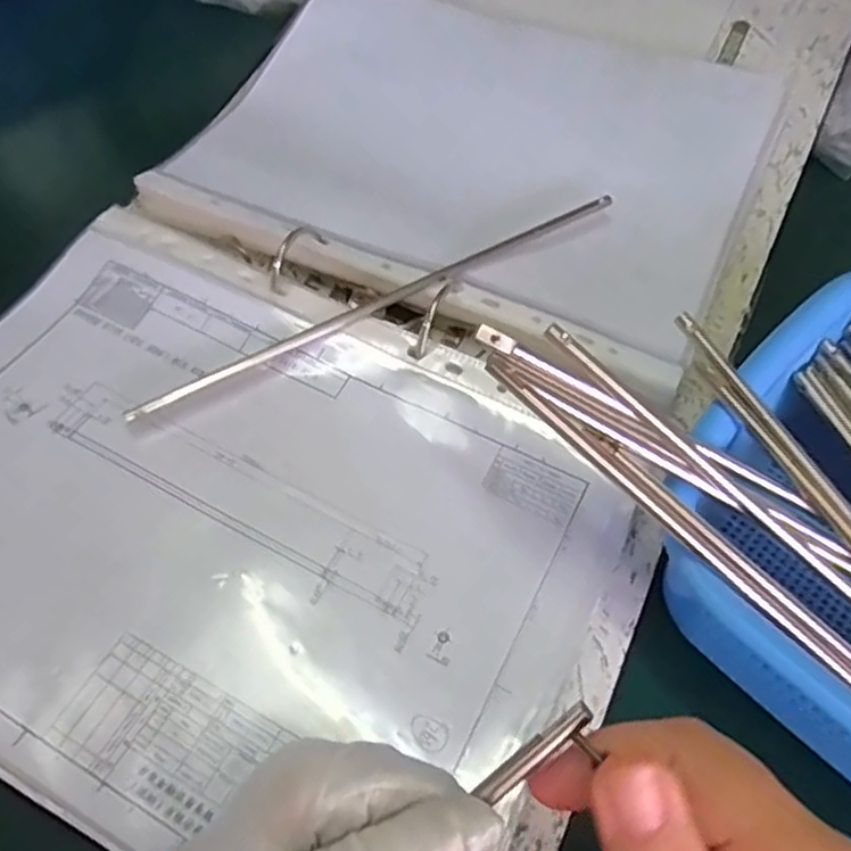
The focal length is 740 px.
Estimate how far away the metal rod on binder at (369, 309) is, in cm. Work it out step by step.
Opposite edges: (125, 419), (611, 199)
Physical size ≈ 25.8 cm
Apparent size = √((611 − 125)² + (419 − 199)²) = 533 px
Depth = focal length × physical size ÷ apparent size = 740 × 25.8 ÷ 533 = 35.8 cm
